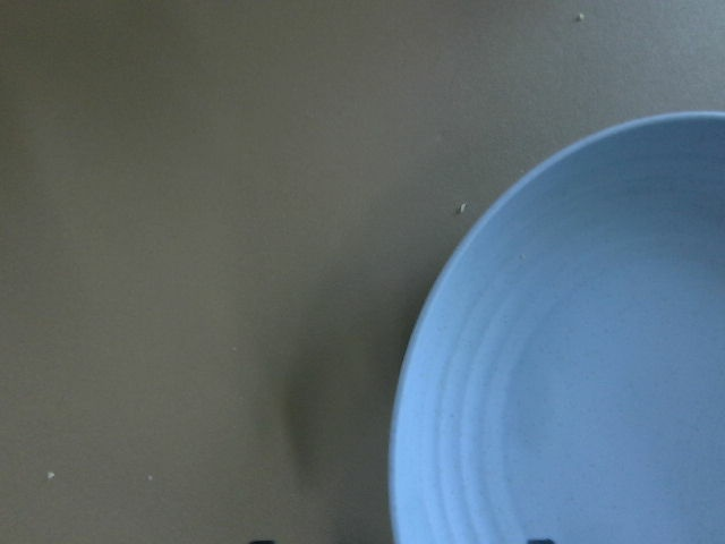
The distance from the camera to pixel (612,61) is 20.7 centimetres.
Pixel (455,356) appears at a camera distance of 18.0 centimetres.
The z-distance from the camera to pixel (373,508) is 18.2 centimetres.
The camera is separated from pixel (631,424) by 19.3 centimetres.
Pixel (198,229) appears at a camera distance of 18.1 centimetres.
Pixel (20,149) has a depth from the camera of 17.5 centimetres.
The estimated distance from pixel (373,508) to pixel (455,356) is 6.0 centimetres.
